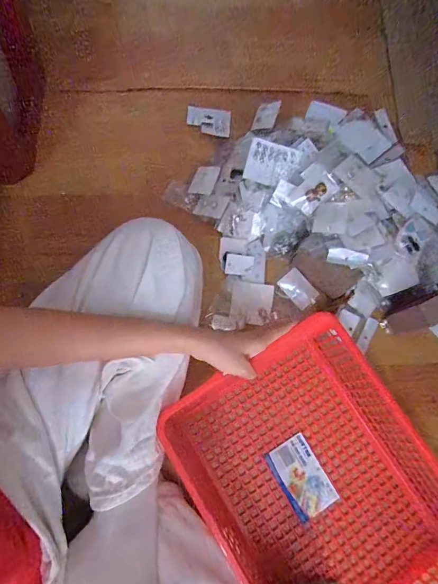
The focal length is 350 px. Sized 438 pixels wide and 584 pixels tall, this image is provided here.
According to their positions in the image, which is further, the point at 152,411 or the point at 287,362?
the point at 287,362

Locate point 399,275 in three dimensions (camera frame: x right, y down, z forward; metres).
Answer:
(0.300, -0.028, 0.573)

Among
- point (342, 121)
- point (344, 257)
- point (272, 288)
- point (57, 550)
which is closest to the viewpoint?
point (57, 550)

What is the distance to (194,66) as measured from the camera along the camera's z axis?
0.685 m

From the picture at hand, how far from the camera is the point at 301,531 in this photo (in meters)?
0.509

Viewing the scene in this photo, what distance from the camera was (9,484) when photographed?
38.8 cm

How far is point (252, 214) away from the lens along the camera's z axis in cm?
60.4

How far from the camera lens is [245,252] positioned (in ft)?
2.002

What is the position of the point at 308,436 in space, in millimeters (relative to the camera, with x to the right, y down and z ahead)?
(142, 229, 546)

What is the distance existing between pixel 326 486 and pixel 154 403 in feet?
0.997

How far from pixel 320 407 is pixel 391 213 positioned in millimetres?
342

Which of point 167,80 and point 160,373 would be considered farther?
point 167,80

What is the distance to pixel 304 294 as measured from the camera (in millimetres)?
610

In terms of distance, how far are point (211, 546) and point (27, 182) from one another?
0.662 metres

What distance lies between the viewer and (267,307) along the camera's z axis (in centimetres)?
58.8

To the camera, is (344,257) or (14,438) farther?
(344,257)

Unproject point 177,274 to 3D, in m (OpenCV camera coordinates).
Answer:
(-0.053, -0.023, 0.441)

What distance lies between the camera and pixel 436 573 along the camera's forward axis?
0.481 m

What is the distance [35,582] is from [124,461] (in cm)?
14.4

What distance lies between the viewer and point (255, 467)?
529 millimetres

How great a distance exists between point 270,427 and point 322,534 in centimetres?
16.5

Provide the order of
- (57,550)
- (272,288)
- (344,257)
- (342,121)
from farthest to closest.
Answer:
(342,121), (272,288), (344,257), (57,550)

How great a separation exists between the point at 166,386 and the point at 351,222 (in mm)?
376
